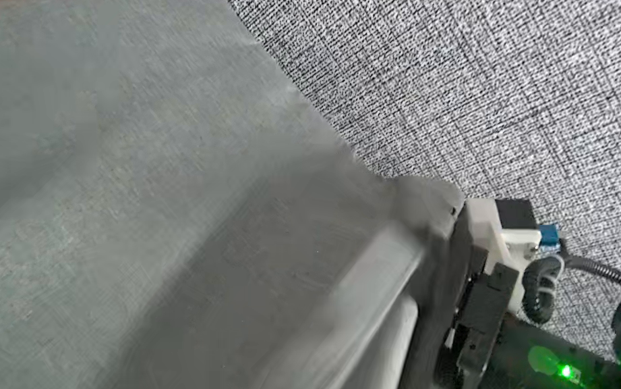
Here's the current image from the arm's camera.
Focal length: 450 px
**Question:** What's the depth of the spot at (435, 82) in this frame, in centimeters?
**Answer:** 45.5

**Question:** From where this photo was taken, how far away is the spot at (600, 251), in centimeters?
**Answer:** 49.7

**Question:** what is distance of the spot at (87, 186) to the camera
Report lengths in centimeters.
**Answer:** 21.6

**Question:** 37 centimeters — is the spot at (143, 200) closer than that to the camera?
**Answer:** Yes

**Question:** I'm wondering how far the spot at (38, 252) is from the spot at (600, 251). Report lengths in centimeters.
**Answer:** 52.6

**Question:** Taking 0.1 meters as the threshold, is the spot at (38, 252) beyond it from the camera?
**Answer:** Yes

